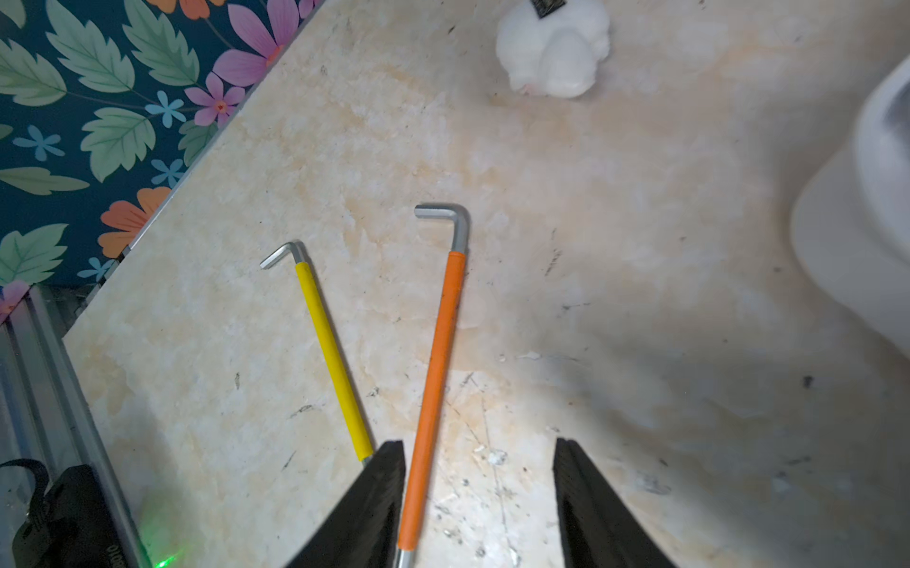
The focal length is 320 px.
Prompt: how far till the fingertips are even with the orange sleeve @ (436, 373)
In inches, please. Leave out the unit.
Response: 3.2

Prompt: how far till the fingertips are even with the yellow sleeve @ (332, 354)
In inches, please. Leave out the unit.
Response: 4.1

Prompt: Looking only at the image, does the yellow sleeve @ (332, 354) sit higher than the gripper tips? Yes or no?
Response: Yes

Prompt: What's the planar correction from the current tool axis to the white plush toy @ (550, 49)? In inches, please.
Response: right: 2.0, up: 4.6

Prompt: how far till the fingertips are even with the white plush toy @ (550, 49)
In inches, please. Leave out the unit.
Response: 6.4

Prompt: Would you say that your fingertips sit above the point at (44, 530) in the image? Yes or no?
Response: Yes

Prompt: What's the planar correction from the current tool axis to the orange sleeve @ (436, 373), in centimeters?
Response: left: 1.6, down: 4.0

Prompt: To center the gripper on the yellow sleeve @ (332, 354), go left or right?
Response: left

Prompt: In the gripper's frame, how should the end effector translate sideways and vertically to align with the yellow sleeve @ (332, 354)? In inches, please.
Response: left: 3.4, down: 1.8

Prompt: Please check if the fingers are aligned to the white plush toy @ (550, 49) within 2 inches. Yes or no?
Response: No

